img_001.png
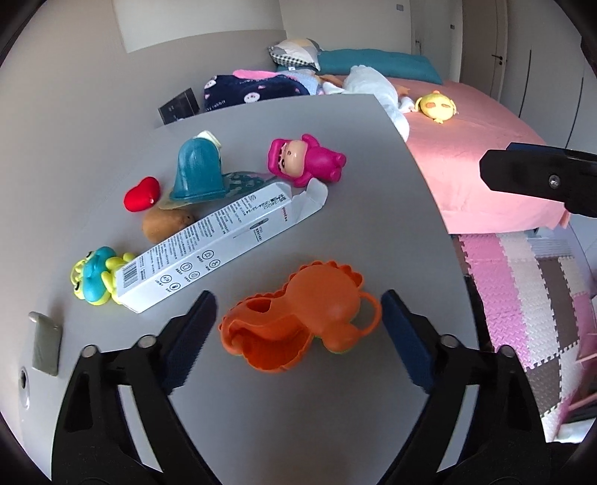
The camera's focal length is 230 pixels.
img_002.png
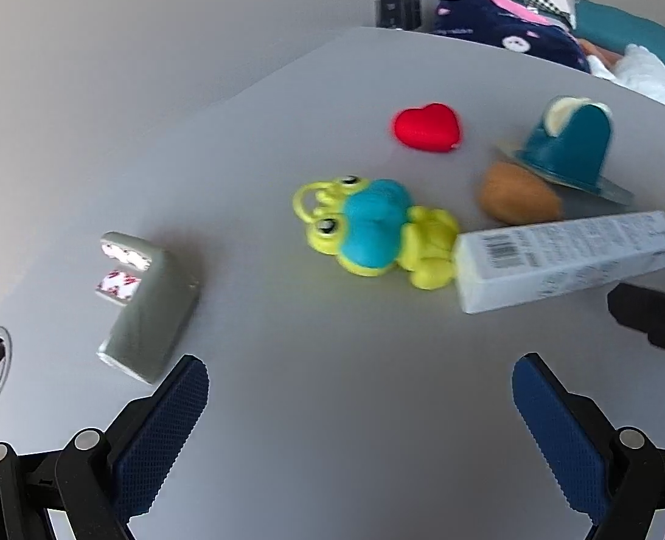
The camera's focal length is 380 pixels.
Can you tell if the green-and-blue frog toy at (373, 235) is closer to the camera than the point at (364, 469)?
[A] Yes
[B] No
[B]
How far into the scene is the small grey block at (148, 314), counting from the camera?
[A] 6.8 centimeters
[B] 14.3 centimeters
[B]
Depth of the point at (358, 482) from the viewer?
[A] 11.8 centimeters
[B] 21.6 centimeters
[A]
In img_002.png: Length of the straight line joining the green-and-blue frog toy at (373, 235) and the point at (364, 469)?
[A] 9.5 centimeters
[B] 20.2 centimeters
[A]
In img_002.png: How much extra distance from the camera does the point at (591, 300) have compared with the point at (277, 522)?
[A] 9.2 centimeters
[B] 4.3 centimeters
[B]
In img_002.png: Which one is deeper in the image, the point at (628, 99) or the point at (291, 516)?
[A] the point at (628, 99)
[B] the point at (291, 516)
[A]
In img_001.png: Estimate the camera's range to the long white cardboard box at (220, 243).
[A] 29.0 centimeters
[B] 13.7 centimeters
[B]
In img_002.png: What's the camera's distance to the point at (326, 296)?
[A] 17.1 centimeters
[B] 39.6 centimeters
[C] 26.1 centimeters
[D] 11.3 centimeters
[A]
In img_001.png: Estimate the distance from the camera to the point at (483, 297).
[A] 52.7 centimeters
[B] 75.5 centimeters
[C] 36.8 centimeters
[B]
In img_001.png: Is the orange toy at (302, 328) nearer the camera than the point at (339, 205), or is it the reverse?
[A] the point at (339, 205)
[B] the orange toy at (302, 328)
[B]
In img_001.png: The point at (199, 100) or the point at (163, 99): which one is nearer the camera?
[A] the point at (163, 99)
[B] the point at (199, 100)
[A]
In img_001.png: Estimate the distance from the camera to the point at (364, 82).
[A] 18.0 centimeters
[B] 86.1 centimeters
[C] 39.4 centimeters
[B]
